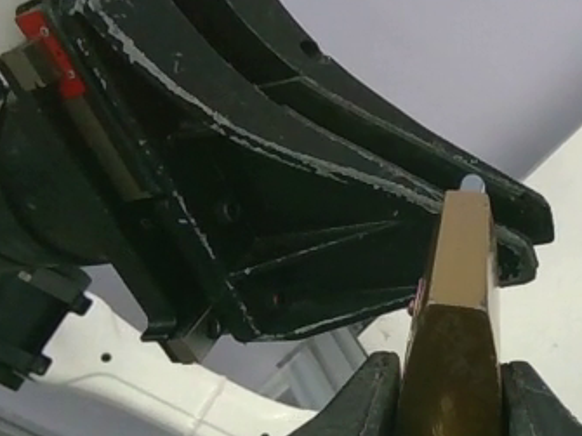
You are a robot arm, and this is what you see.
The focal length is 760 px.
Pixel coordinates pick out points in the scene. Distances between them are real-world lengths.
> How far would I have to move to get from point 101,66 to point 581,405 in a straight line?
52.0cm
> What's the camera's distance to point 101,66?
18.3cm
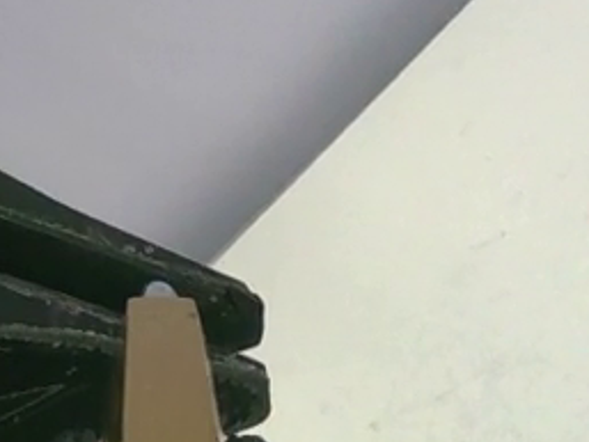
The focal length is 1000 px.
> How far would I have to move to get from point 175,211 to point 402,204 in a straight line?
18.8cm
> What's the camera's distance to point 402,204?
72.9cm
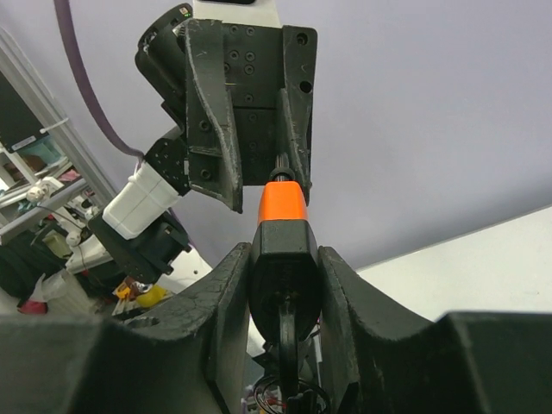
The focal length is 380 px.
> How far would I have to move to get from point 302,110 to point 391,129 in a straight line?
55.2cm
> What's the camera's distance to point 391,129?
71.8cm
